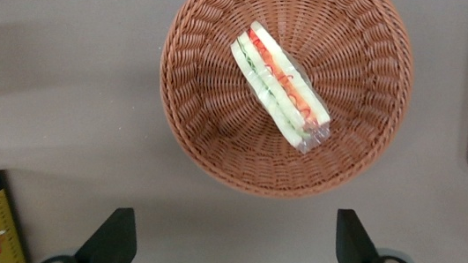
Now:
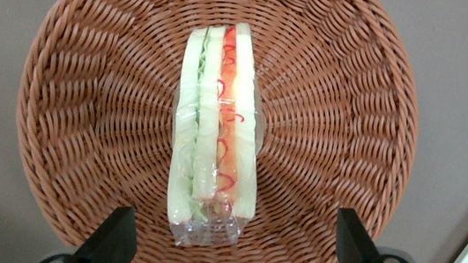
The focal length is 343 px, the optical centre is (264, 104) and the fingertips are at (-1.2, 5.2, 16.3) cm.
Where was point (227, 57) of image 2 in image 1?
[260, 48]
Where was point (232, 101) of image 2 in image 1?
[280, 71]
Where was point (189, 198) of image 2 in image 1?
[294, 131]
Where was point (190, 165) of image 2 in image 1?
[284, 116]
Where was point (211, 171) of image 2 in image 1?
[296, 112]
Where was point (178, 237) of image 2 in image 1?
[303, 150]
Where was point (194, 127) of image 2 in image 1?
[272, 98]
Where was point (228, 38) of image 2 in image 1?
[252, 38]
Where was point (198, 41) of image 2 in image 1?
[238, 50]
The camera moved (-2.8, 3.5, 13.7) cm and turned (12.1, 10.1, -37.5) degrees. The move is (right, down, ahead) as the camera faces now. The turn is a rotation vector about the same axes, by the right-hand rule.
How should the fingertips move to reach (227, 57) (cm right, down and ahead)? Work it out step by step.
In image 1: (260, 48)
Lens distortion: small
With the camera's turn undone = (260, 48) rotated by (-12.1, -10.1, 37.5) degrees = (215, 106)
Parallax in y = 106 − 57 = 49 px
Pixels from centre = 106 − 104 = 2 px
Depth = (focal length × move down − pixels from centre × move ahead) ÷ parallax = (343 × 3.5 − 2 × 13.7) ÷ 49 = (1200.5 − 27.4) ÷ 49 = 1173.1 ÷ 49 = 23.9 cm
Right of the camera = (x − centre x) × depth ÷ focal length = (227 − 264) × 23.9 ÷ 343 = -2.6 cm
Down from the camera = (y − centre y) × depth ÷ focal length = (57 − 104) × 23.9 ÷ 343 = -3.3 cm
From the fingertips = (right, down, depth) − fingertips = (-2.6, -3.3, 23.9) − (-1.2, 5.2, 16.3) = (-1.4, -8.5, 7.6) cm
Would the fingertips close on that exact spot? no
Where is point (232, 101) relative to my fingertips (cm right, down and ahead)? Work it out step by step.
In image 1: (280, 71)
Lens distortion: small
With the camera's turn undone = (280, 71) rotated by (-12.1, -10.1, 37.5) degrees = (217, 136)
Parallax in y = 136 − 101 = 35 px
Pixels from centre = 136 − 104 = 32 px
Depth = (focal length × move down − pixels from centre × move ahead) ÷ parallax = (343 × 3.5 − 32 × 13.7) ÷ 35 = (1200.5 − 438.4) ÷ 35 = 762.1 ÷ 35 = 21.8 cm
Right of the camera = (x − centre x) × depth ÷ focal length = (232 − 264) × 21.8 ÷ 343 = -2.0 cm
Down from the camera = (y − centre y) × depth ÷ focal length = (101 − 104) × 21.8 ÷ 343 = -0.2 cm
From the fingertips = (right, down, depth) − fingertips = (-2.0, -0.2, 21.8) − (-1.2, 5.2, 16.3) = (-0.8, -5.4, 5.5) cm
Would the fingertips close on that exact spot? no
